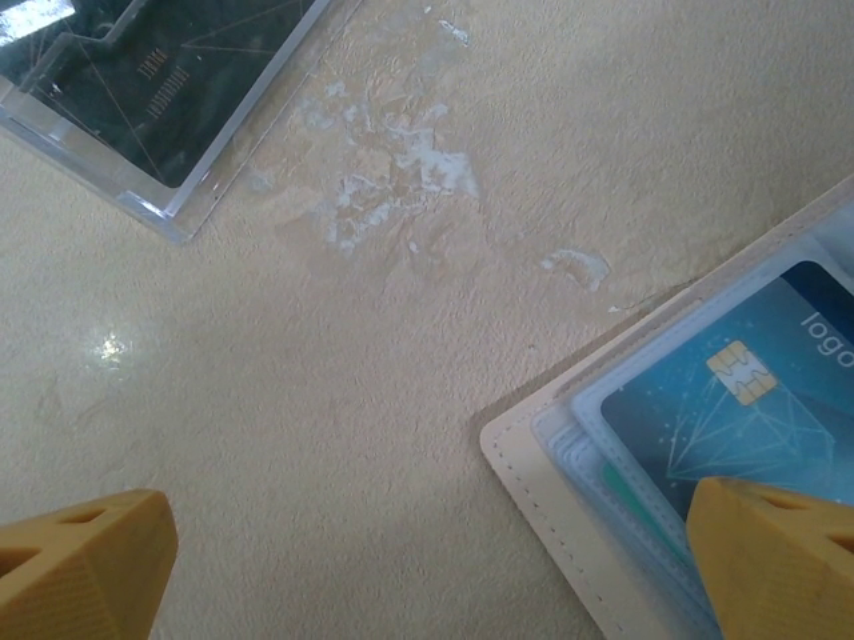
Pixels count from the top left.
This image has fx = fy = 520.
EE vertical move in image to aim at the beige cover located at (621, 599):
down
fingertip distance (the blue credit card located at (751, 400)) (centimetres):
7
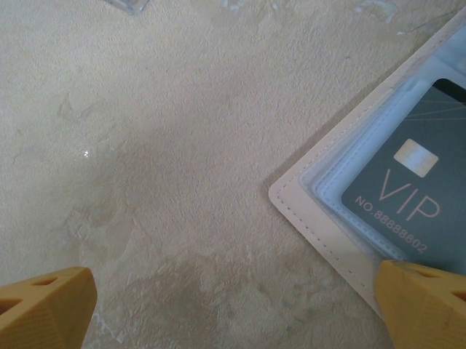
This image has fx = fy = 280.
EE vertical move in image to aim at the black card:
up
